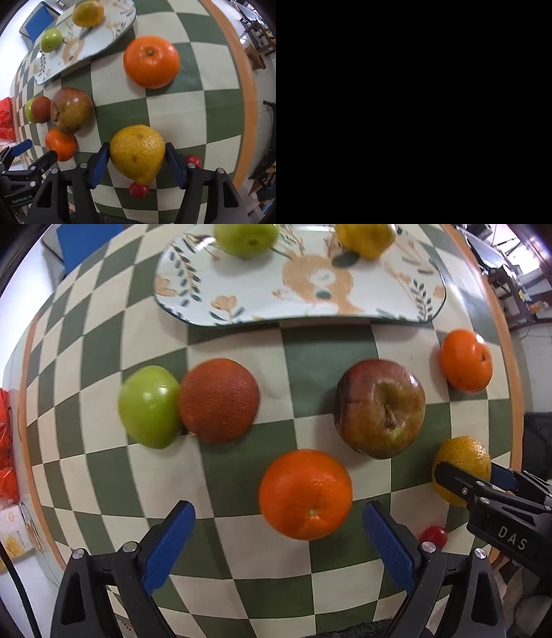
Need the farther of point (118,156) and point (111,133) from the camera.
Point (111,133)
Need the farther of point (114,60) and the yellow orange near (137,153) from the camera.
Point (114,60)
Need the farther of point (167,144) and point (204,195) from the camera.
Point (204,195)
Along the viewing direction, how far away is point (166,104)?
0.131 m
